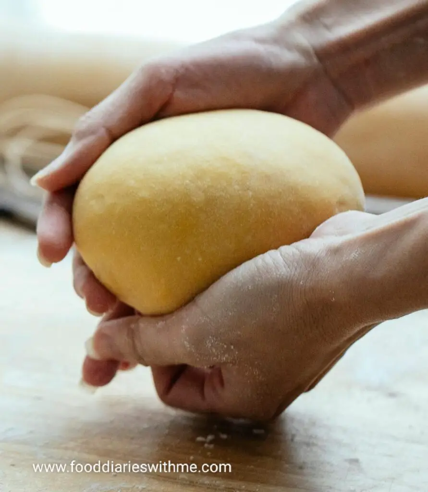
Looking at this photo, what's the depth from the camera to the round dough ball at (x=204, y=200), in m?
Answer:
0.441 meters
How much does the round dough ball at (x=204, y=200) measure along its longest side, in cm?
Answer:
13.2 centimeters
